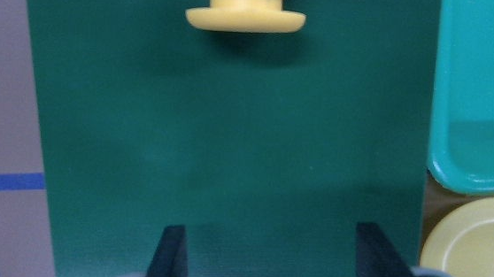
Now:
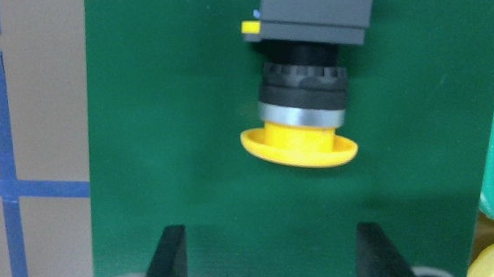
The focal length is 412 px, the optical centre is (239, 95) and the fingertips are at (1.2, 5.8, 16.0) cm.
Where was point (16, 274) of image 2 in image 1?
out of view
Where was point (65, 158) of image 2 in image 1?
[27, 150]
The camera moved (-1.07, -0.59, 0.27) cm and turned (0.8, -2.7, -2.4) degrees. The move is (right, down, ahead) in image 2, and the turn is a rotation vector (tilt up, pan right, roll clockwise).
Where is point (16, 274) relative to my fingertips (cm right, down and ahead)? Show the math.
Same point in image 1: out of view, so can't triangulate
Depth by eye ≈ 24.9 cm
Right of the camera = (x − centre x) × depth ÷ focal length = (16 − 239) × 24.9 ÷ 412 = -13.5 cm
Down from the camera = (y − centre y) × depth ÷ focal length = (274 − 95) × 24.9 ÷ 412 = 10.8 cm
From the fingertips = (right, down, depth) − fingertips = (-13.5, 10.8, 24.9) − (1.2, 5.8, 16.0) = (-14.7, 5.0, 8.9) cm
Between the fingers? no
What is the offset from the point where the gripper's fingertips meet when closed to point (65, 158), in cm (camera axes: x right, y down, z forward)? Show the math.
Same point in image 1: (27, 150)
Lens distortion: small
With the camera's turn undone = (27, 150) rotated by (-0.8, 2.7, 2.4) degrees = (48, 146)
Shift in x = 48 − 65 = -17 px
Pixels from centre = 48 − 239 = -191 px
Depth = (focal length × move right − pixels from centre × move ahead) ÷ shift = (412 × (-1.07) − (-191) × 0.27) ÷ (-17) = (-440.84 − (-51.57)) ÷ (-17) = -389.27 ÷ (-17) = 22.9 cm
Right of the camera = (x − centre x) × depth ÷ focal length = (65 − 239) × 22.9 ÷ 412 = -9.7 cm
Down from the camera = (y − centre y) × depth ÷ focal length = (158 − 95) × 22.9 ÷ 412 = 3.5 cm
From the fingertips = (right, down, depth) − fingertips = (-9.7, 3.5, 22.9) − (1.2, 5.8, 16.0) = (-10.9, -2.3, 6.9) cm
Between the fingers? no
